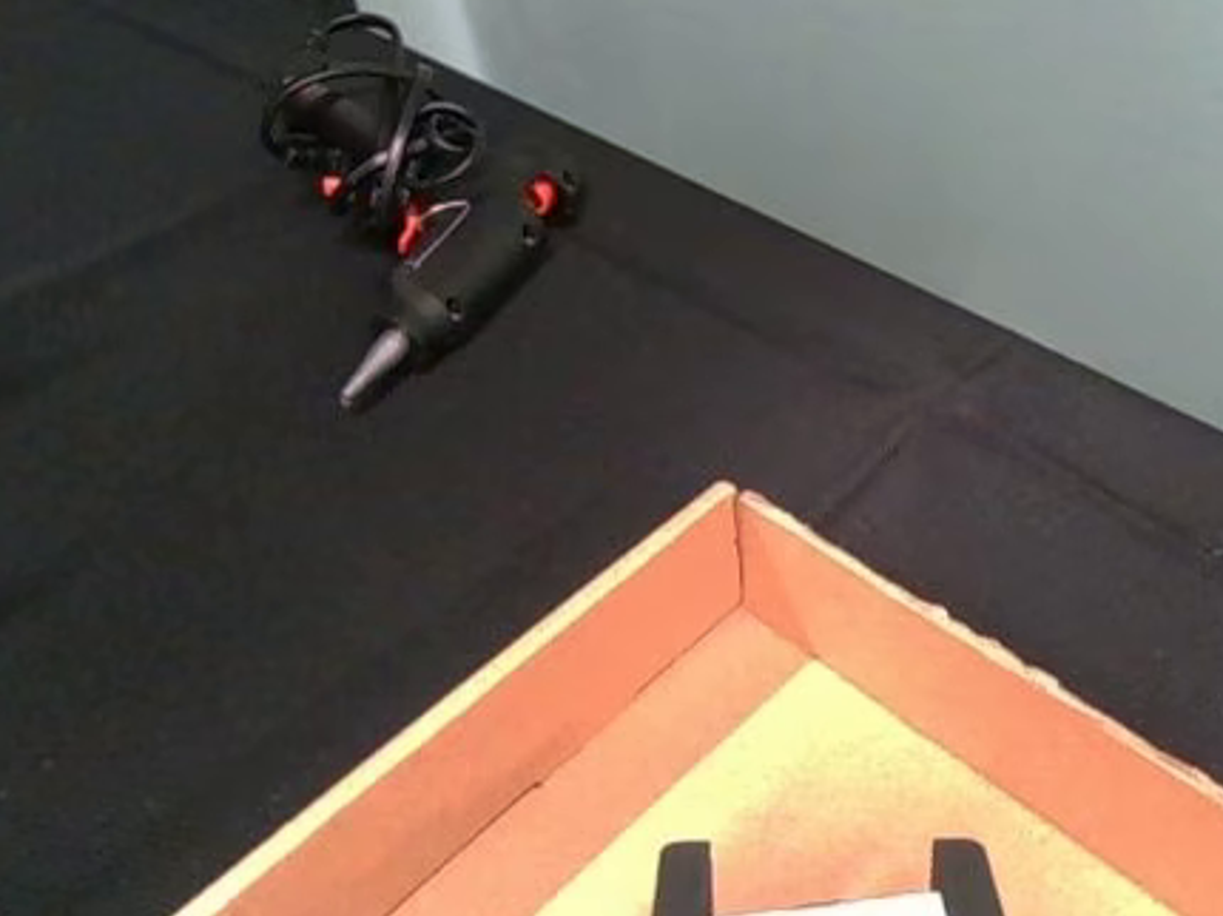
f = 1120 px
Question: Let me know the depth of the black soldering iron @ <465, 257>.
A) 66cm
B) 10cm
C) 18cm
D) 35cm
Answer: D

